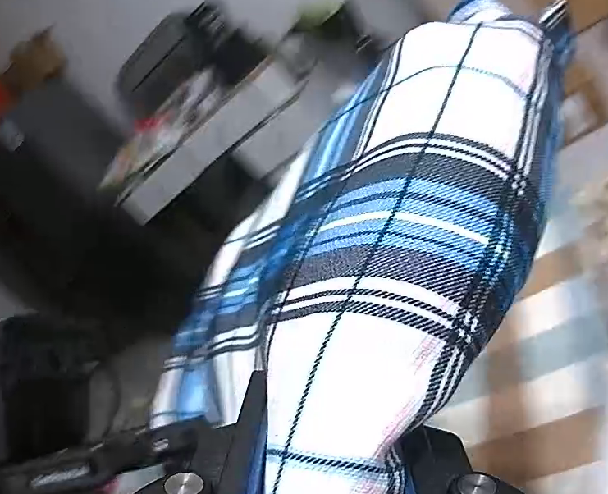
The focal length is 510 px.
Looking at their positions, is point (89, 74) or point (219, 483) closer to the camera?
point (219, 483)

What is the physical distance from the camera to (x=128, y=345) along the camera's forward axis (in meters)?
2.676

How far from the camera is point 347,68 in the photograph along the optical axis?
1839 millimetres

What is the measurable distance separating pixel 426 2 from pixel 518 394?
1.194 meters

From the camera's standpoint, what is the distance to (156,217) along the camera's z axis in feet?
7.083

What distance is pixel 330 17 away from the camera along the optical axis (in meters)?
1.649

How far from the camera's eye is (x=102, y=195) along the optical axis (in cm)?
206.9

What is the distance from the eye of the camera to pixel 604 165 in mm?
1160

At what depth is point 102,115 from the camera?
7.487 feet

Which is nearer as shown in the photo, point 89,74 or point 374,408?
point 374,408

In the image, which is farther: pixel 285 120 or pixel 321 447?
pixel 285 120

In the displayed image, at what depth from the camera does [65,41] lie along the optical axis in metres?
2.084

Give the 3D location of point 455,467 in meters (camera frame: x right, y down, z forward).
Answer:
(0.028, 0.041, 0.085)

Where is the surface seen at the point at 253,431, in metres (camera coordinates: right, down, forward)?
(-0.010, 0.035, 0.092)

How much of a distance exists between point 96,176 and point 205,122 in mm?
656

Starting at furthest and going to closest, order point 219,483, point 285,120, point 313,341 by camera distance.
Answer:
point 285,120 > point 313,341 > point 219,483

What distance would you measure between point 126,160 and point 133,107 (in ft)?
0.961

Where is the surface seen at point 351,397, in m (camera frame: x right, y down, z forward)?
(0.009, 0.027, 0.090)

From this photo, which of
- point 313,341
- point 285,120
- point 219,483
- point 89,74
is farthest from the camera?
point 89,74

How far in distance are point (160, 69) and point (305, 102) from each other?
76.2 cm

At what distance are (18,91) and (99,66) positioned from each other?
1.418 feet

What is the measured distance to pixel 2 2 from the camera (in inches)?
77.56
